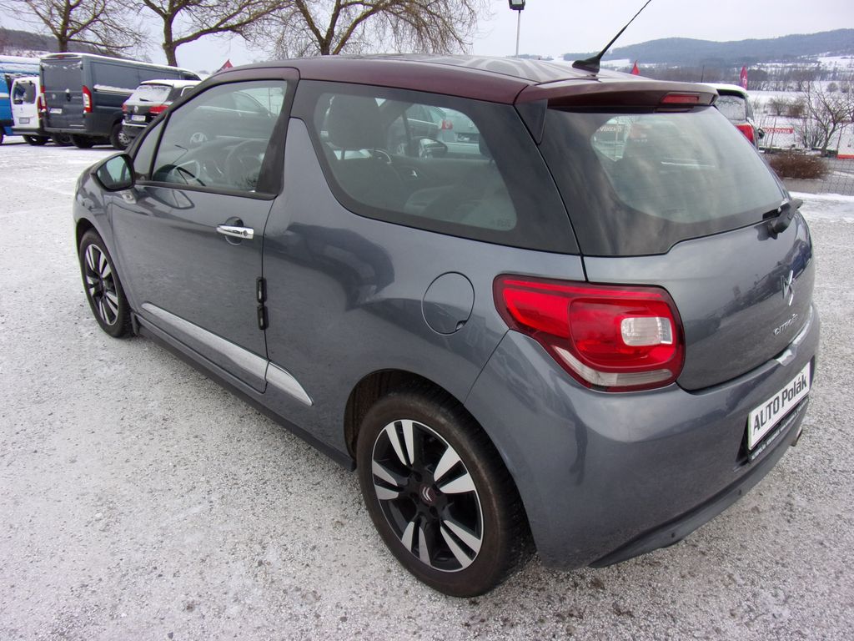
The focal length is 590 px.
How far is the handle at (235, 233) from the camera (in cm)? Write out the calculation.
Edges: (216, 229), (254, 234)
True size ≈ 12.5 cm
Apparent size = √((254 − 216)² + (234 − 229)²) = 38 px
Distance = focal length × true size / apparent size = 590 × 12.5 / 38 = 194.1 cm
